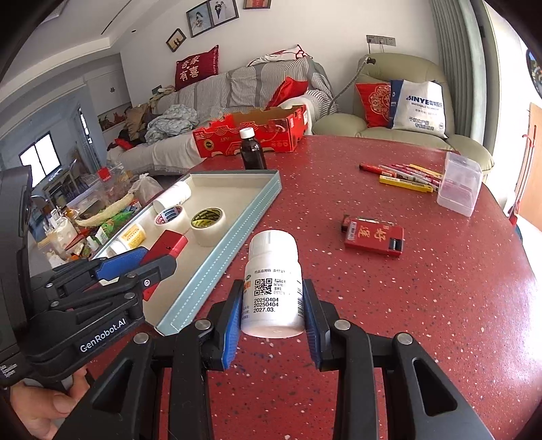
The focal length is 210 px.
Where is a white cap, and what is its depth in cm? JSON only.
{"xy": [281, 243], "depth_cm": 11.6}
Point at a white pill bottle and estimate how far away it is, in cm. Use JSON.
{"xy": [271, 312], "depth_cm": 9.0}
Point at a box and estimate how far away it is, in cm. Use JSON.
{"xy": [279, 129], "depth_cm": 45.7}
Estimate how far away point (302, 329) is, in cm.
9.3
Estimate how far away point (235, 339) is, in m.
0.08
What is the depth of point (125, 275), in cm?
11.5
